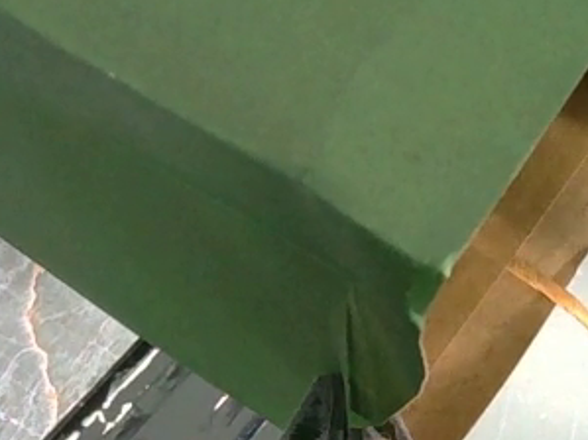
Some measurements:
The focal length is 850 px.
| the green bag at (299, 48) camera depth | 0.111 metres |
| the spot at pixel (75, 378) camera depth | 0.328 metres |
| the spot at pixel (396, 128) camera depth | 0.106 metres |
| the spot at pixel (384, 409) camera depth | 0.123 metres |
